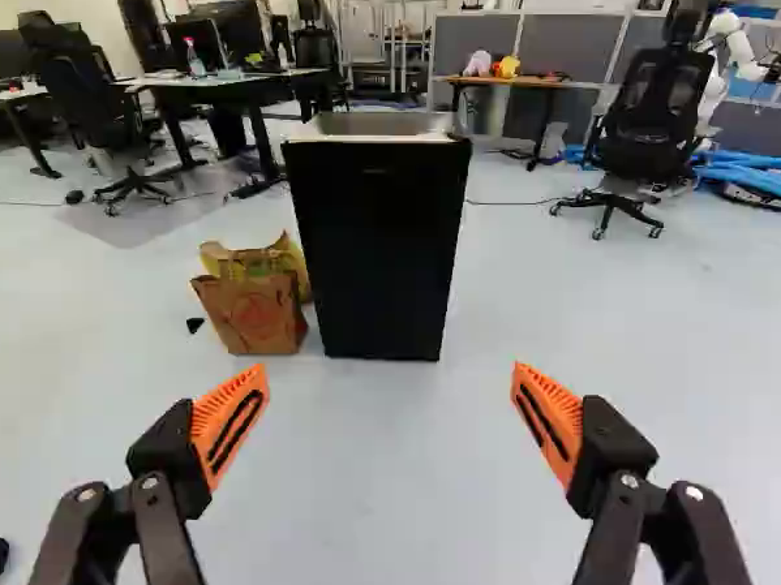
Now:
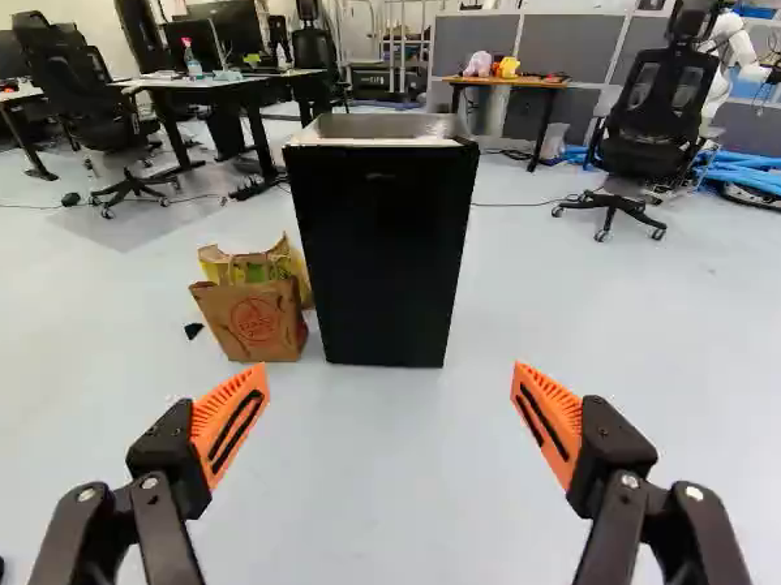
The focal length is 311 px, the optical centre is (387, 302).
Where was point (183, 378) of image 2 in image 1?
[183, 373]
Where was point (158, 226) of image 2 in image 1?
[160, 223]
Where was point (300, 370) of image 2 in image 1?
[299, 364]
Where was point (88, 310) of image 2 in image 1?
[91, 305]
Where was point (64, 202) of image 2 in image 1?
[68, 199]
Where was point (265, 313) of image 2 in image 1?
[264, 307]
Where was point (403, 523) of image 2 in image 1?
[397, 510]
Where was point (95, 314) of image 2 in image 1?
[99, 309]
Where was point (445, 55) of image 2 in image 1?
[445, 55]
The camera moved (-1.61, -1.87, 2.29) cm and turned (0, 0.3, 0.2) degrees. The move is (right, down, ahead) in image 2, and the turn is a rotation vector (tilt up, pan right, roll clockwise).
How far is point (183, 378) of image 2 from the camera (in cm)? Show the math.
Match in image 1: (183, 373)
Lens distortion: small
Corrected for the turn = (183, 373) rotated by (0, -0.3, -0.2) degrees = (181, 374)
Shift in y = 374 - 378 = -4 px, too small to triangulate
Estimated depth: about 115.3 cm
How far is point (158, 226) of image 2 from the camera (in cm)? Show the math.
Match in image 1: (160, 223)
Lens distortion: small
Corrected for the turn = (160, 223) rotated by (0, -0.3, -0.2) degrees = (157, 223)
Shift in y = 223 - 226 = -3 px, too small to triangulate
Estimated depth: about 210.6 cm
